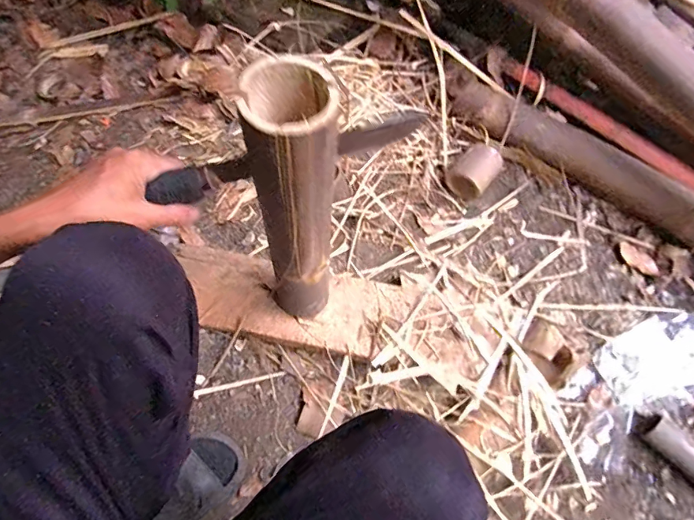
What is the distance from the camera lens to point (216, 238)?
0.80 metres

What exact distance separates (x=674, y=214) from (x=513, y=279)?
284mm

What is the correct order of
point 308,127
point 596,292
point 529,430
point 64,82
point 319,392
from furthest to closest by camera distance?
point 64,82
point 596,292
point 319,392
point 529,430
point 308,127

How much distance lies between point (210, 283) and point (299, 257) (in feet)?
0.82

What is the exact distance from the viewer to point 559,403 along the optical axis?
69.6 cm

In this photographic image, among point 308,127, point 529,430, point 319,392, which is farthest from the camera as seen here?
point 319,392

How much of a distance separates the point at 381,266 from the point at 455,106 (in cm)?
33.9

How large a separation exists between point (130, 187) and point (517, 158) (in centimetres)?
70.9

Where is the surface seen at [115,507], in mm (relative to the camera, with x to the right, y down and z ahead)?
(-181, 194, 354)

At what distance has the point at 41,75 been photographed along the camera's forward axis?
95.6cm

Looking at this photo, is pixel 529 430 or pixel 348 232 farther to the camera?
pixel 348 232

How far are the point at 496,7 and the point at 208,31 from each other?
1.924 feet

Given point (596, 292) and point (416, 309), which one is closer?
point (416, 309)

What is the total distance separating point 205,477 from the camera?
0.65 metres

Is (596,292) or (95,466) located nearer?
(95,466)

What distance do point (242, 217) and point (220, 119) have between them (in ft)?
0.79

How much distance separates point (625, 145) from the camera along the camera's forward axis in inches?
32.96

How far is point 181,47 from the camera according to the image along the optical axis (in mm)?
1016

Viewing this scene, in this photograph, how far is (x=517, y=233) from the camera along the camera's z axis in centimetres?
82.5

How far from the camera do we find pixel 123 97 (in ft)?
3.06

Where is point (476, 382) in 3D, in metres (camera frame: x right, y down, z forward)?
(0.181, 0.172, 0.659)

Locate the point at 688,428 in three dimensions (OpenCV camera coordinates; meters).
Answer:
(0.503, 0.248, 0.708)

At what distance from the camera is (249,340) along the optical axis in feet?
2.39
